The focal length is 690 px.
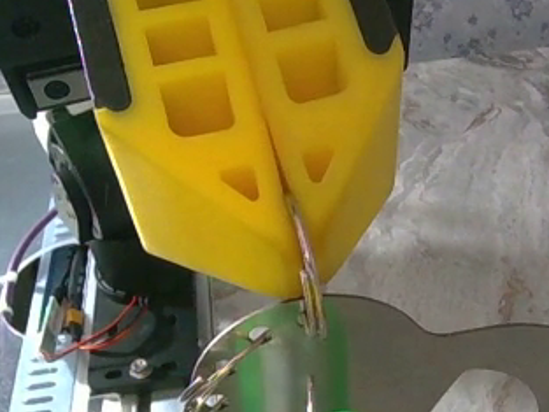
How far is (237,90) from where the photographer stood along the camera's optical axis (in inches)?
4.23

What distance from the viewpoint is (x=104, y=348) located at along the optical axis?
45.6 cm

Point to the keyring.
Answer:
(306,260)

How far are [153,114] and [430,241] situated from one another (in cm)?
43.5

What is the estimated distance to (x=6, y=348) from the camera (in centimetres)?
47.6

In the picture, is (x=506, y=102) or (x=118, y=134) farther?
(x=506, y=102)

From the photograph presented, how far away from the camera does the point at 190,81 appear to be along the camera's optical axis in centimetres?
10.8

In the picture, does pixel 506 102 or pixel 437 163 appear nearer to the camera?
pixel 437 163

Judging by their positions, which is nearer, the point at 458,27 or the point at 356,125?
the point at 356,125

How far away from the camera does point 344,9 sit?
4.42 inches

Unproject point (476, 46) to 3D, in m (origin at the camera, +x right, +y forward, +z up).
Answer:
(0.233, 0.776, 0.184)

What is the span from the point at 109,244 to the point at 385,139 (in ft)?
1.14

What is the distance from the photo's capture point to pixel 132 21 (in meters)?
0.11

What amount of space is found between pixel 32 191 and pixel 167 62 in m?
0.52

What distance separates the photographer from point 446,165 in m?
0.58

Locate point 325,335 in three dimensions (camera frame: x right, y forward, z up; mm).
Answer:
(8, 112, -21)

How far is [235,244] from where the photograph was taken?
0.11 metres

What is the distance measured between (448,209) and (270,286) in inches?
17.81
